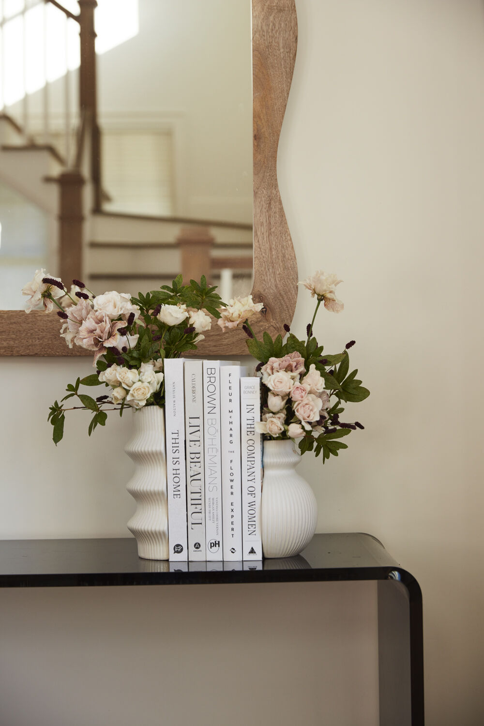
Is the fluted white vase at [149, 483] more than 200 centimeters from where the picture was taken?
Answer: no
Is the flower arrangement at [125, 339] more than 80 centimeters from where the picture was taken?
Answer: yes
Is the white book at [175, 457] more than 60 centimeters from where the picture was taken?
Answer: yes
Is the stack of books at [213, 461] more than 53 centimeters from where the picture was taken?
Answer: yes
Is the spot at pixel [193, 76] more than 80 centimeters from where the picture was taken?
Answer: yes
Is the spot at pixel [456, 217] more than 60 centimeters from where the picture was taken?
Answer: yes
